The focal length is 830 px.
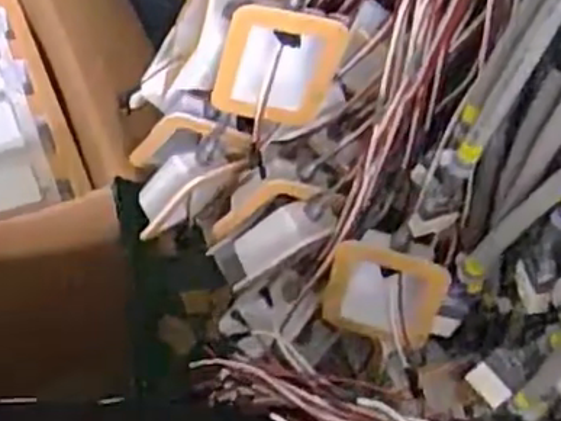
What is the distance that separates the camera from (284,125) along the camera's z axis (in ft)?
1.677

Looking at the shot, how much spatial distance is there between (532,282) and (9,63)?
0.511 meters

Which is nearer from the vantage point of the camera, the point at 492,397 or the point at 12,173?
the point at 492,397

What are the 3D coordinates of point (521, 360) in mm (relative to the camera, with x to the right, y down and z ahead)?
(125, 79, 455)

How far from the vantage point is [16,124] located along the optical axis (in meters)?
0.683

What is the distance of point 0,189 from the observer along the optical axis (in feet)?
2.140

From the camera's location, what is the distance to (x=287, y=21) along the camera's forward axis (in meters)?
0.453

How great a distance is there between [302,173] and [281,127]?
3.8 centimetres

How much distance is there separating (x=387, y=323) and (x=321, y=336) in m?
0.065

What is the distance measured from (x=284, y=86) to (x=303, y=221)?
88 mm

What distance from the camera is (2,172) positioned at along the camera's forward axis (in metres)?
0.664

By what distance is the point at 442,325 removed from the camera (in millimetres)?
519

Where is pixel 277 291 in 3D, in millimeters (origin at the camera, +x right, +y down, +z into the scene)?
(-3, 53, 553)

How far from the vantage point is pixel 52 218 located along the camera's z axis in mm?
566

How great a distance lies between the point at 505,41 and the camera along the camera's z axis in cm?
37.0

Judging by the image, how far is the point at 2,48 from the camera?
0.735m

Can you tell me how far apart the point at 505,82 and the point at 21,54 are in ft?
1.671

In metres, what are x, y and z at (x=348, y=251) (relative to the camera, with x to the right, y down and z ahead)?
(0.038, 0.024, 0.484)
